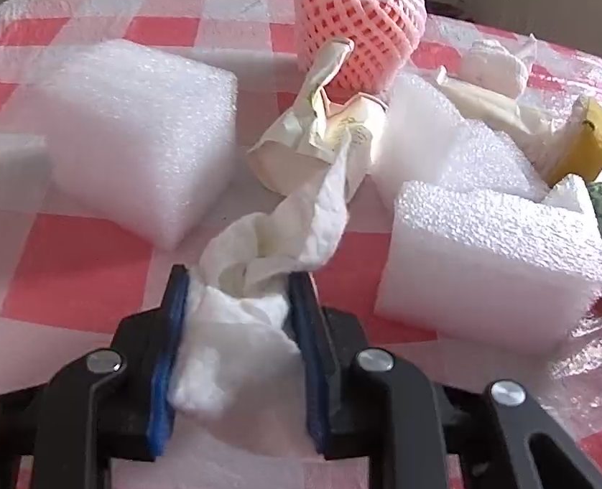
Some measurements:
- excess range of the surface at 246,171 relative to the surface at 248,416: 0.120 metres
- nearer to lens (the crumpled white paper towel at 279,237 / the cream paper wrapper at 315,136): the crumpled white paper towel
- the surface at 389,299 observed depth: 0.164 metres
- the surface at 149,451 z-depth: 0.069 metres
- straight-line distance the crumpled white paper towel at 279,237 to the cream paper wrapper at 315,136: 0.070 metres
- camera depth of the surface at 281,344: 0.096 metres
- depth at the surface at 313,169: 0.174 metres
